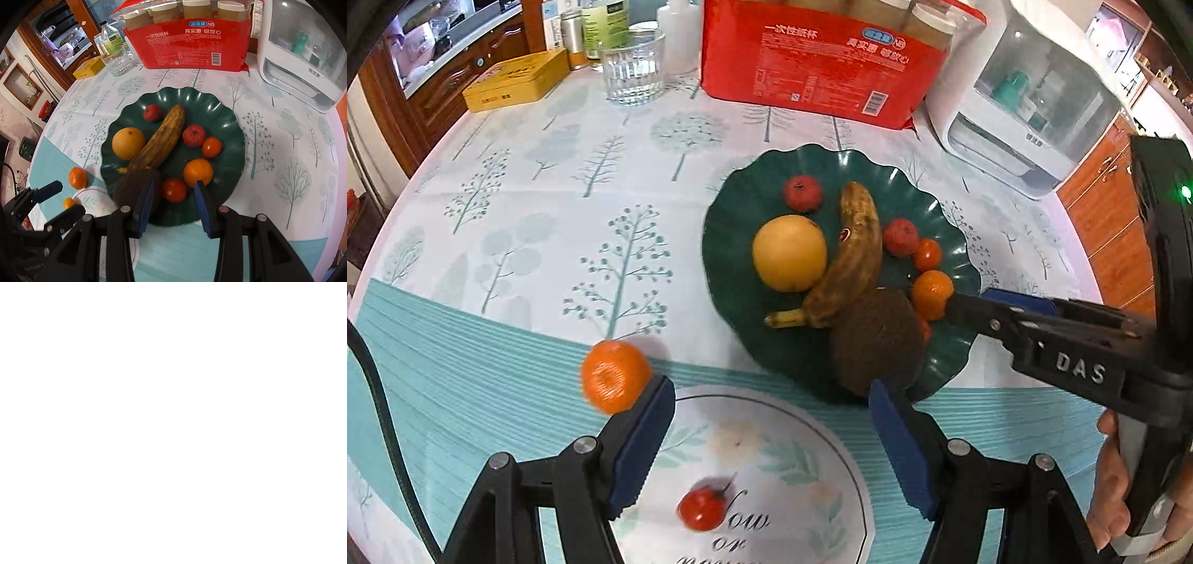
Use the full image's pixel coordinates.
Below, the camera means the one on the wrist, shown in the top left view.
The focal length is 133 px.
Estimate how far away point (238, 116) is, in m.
0.222
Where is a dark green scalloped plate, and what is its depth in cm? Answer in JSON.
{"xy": [212, 104], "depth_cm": 21.5}
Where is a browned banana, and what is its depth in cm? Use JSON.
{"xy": [165, 139], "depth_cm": 18.6}
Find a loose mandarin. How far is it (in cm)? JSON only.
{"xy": [78, 177], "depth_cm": 20.5}
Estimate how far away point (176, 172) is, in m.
0.199
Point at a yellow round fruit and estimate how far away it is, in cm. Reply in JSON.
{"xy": [128, 143], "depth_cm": 18.7}
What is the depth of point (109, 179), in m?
0.202
